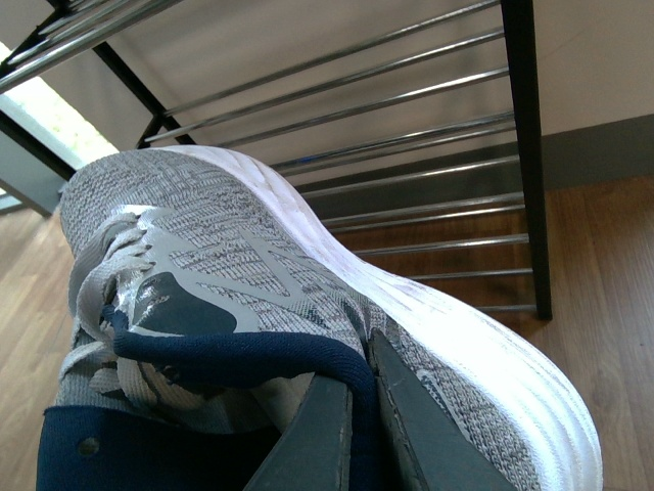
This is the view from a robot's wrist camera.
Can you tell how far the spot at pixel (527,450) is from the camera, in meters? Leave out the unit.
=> 0.096
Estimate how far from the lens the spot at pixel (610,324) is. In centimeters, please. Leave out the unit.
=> 52.9
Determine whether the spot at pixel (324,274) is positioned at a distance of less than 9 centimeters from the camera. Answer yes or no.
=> No.
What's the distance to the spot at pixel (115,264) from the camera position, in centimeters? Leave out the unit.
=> 12.7
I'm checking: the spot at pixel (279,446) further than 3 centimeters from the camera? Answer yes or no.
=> Yes.
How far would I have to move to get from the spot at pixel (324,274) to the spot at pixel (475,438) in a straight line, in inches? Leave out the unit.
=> 2.2
